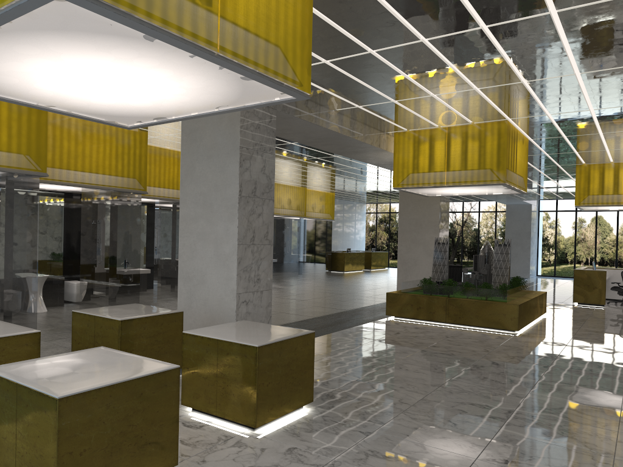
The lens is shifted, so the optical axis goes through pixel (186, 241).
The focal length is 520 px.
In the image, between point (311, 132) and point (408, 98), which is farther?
point (311, 132)

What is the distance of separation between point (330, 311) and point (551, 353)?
7.02 metres

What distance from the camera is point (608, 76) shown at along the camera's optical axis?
10329 mm

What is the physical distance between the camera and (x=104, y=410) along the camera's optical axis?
472 cm

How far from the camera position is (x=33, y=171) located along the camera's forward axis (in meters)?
12.2

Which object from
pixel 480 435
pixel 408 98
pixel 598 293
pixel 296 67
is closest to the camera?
pixel 296 67

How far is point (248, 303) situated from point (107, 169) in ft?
23.4

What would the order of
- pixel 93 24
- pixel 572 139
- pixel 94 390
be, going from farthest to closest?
pixel 572 139
pixel 94 390
pixel 93 24

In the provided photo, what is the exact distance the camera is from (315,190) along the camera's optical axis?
3645 centimetres

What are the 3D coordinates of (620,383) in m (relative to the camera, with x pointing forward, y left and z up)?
(9.55, -8.00, -2.61)

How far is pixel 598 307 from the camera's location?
69.3ft

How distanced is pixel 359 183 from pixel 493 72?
21.8m

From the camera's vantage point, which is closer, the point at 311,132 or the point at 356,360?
the point at 356,360

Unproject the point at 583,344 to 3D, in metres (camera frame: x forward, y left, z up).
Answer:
(13.18, -10.10, -2.62)

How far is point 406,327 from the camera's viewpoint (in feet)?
49.5

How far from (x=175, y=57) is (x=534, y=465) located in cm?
599

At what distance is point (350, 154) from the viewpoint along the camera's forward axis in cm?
1743

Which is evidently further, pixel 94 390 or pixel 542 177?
pixel 542 177

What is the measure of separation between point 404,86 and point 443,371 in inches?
238

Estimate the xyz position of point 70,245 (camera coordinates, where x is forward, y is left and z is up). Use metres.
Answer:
(18.60, 4.10, -0.14)

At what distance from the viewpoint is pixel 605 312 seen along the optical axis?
1963cm

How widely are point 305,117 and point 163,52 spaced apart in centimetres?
860

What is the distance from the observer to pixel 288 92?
224 inches
